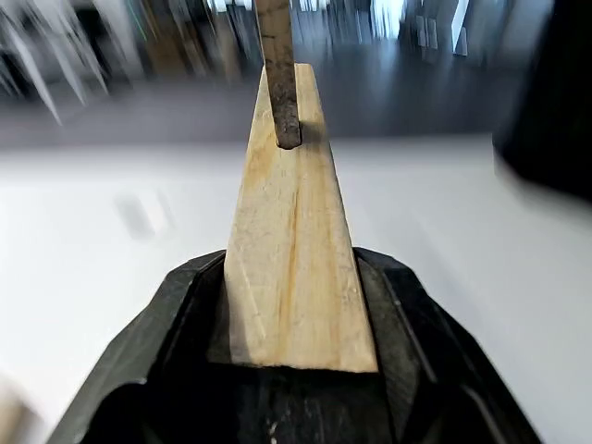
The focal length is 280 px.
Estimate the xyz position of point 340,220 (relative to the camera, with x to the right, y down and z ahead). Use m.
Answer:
(0.015, -0.006, 0.092)

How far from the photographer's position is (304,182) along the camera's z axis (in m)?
0.103

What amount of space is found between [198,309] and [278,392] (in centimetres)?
2.7

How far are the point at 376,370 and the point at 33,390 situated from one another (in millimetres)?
248

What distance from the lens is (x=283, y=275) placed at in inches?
3.16

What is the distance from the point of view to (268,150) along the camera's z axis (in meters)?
0.113

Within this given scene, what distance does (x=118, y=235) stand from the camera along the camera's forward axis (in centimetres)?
32.1

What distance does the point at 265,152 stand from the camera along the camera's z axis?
0.113 m

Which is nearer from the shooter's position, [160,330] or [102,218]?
[160,330]

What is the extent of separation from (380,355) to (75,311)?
0.904ft

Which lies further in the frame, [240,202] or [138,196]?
[138,196]

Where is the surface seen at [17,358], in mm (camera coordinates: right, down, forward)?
(-210, 90, 208)

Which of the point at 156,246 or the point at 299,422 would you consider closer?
the point at 299,422

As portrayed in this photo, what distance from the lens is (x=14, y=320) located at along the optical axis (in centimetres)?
23.4

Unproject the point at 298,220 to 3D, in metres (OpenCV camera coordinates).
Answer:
(0.001, -0.006, 0.093)

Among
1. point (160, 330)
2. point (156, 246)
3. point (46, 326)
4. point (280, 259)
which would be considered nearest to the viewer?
point (160, 330)

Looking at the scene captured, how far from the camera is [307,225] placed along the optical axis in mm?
91

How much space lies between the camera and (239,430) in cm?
6.2

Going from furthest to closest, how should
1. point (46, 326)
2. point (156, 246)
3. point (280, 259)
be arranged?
point (156, 246) → point (46, 326) → point (280, 259)

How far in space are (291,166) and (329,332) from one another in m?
0.065

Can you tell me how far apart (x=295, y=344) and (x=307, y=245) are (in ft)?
0.097

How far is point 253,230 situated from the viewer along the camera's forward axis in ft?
0.298
